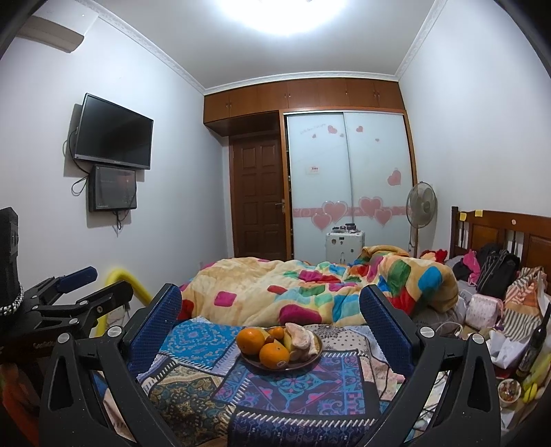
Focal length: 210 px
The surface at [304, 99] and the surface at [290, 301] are 230 cm apart.
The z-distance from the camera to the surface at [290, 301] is 76 cm.
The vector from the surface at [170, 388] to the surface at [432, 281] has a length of 84 cm.
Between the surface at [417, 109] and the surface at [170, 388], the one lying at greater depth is the surface at [417, 109].
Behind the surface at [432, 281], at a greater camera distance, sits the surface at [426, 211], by 97 cm.
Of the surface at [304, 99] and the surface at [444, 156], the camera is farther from the surface at [304, 99].
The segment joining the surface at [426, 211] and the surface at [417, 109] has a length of 115 cm.
